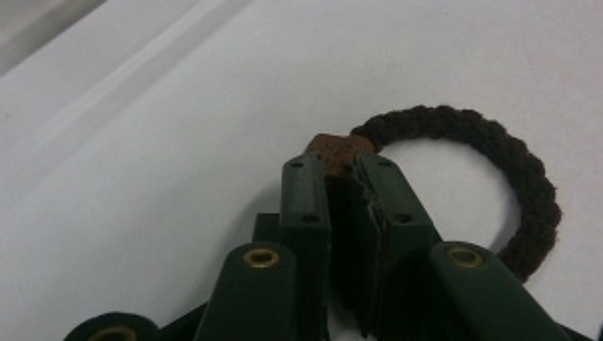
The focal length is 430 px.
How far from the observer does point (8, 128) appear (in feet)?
0.419

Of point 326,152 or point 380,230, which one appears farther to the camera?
point 326,152

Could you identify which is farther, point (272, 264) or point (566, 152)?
point (566, 152)

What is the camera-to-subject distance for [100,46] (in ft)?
0.464

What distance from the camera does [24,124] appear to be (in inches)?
5.06

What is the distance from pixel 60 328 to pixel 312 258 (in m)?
0.070

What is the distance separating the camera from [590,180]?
120 mm

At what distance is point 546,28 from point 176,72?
0.122 meters

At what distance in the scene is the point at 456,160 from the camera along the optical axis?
123mm

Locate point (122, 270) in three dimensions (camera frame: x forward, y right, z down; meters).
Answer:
(0.109, -0.046, 0.025)

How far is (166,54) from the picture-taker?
0.459 ft

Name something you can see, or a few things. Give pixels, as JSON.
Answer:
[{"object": "dark hair tie", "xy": [516, 180]}]

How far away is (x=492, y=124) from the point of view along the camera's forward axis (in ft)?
0.400

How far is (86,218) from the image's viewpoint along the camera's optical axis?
4.54 inches

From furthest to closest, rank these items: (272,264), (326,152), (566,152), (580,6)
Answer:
(580,6), (566,152), (326,152), (272,264)

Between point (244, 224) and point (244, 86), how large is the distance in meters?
0.045

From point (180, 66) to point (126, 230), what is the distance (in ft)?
0.181

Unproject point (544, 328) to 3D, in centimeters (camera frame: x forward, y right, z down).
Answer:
(5.5, 3.1, 2.0)
